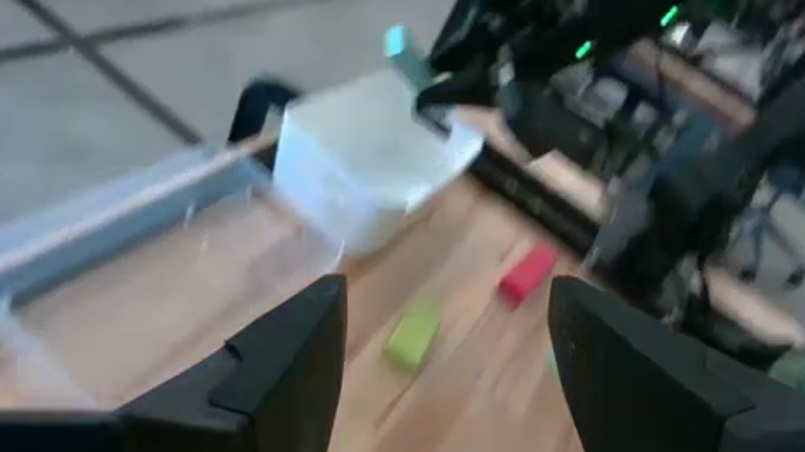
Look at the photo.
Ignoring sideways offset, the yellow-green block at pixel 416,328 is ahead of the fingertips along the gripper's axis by 12in.
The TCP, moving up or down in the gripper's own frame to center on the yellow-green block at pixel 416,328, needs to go 8in down.
